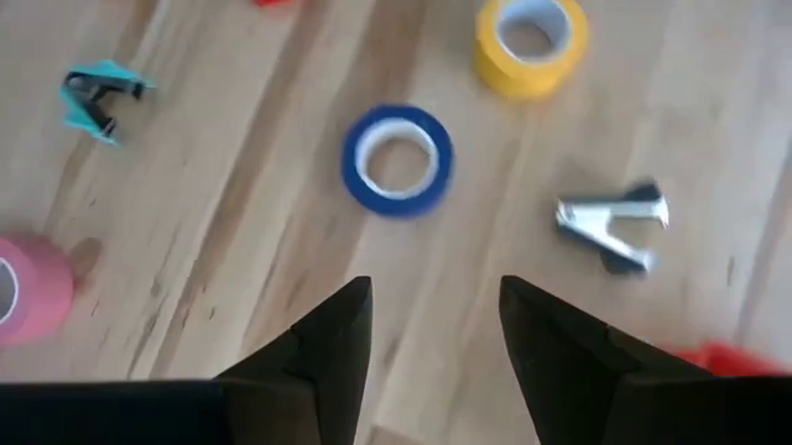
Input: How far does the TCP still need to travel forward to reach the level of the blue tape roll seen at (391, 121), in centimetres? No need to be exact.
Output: About 13 centimetres.
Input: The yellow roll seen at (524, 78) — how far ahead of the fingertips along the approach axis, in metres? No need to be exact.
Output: About 0.14 metres.
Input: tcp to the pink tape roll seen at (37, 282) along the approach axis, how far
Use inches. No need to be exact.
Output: About 4 inches.
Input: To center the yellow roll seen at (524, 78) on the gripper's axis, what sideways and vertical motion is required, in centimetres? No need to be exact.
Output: 6 centimetres to the right and 5 centimetres up.
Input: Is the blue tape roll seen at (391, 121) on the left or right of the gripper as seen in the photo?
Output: Left.
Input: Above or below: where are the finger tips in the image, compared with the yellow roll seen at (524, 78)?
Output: Below.
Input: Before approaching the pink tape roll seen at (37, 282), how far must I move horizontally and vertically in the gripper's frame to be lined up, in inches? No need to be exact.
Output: 8 inches to the left and 2 inches down.
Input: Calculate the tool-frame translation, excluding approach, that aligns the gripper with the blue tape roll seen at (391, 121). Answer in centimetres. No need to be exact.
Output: 2 centimetres to the left and 3 centimetres up.
